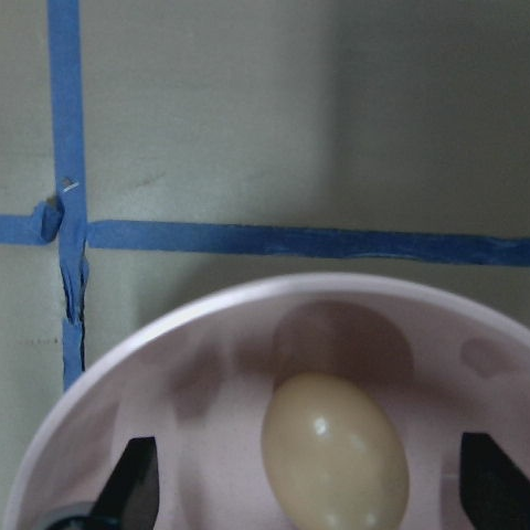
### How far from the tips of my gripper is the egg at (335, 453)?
roughly 15 mm

